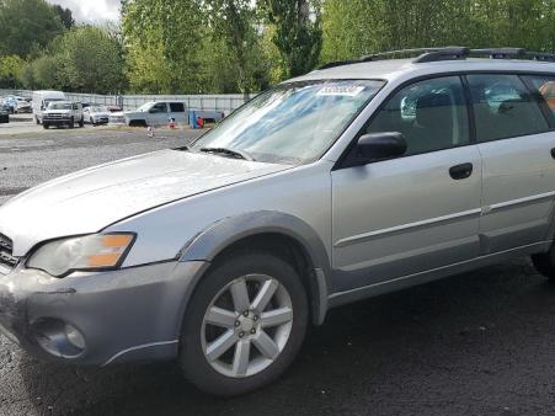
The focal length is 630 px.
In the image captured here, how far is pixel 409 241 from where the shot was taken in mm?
3758

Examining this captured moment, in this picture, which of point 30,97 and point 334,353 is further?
point 30,97

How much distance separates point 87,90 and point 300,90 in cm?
7513

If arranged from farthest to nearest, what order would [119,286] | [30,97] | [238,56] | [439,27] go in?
[30,97], [238,56], [439,27], [119,286]

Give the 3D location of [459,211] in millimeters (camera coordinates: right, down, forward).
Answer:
(1164, 20, 3967)

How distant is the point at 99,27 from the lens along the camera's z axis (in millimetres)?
76239

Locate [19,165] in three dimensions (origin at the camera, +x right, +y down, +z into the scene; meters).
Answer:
(-6.13, -1.01, 15.02)

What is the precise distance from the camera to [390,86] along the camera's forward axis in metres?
3.86

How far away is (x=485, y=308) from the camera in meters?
4.47

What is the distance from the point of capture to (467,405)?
3108 millimetres

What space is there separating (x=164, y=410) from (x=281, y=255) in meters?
0.99

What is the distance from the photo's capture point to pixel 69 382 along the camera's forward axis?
344 cm

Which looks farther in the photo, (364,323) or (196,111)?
(196,111)

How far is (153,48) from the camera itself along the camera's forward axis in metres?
54.4

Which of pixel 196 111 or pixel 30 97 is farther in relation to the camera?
pixel 30 97

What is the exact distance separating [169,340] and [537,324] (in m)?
2.56

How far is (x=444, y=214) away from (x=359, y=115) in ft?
2.74

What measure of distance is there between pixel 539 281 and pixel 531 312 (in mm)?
778

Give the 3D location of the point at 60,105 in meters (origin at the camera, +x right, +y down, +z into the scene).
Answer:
(-13.62, -6.46, 39.79)

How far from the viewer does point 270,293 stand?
324 cm

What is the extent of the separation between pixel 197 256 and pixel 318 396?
99 centimetres

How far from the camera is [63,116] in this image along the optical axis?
124ft

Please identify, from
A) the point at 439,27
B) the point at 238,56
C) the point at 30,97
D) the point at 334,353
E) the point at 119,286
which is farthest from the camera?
the point at 30,97
